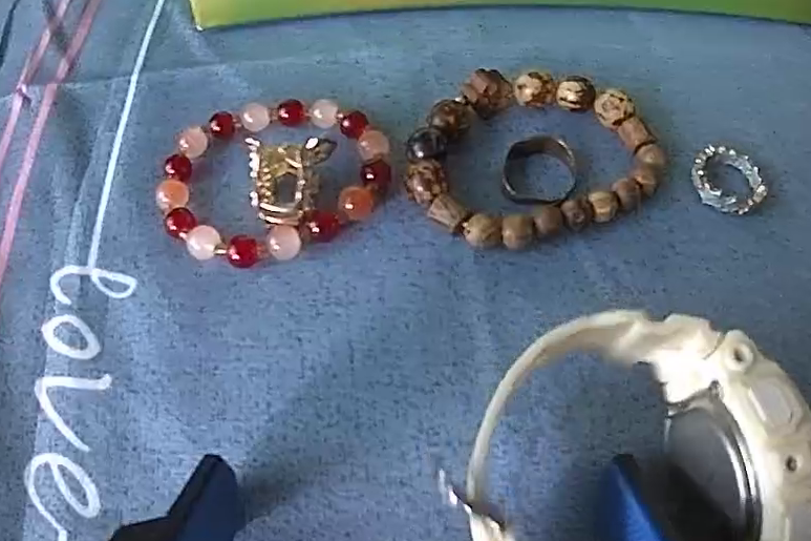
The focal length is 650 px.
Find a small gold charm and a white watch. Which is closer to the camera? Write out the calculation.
Small gold charm: pixel (283, 168), depth ≈ 15.2 cm
White watch: pixel (743, 429), depth ≈ 9.3 cm
Comparison: 9.3 < 15.2
Closer: white watch
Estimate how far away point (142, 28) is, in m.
0.202
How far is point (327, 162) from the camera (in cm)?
16.6
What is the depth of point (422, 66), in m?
0.186
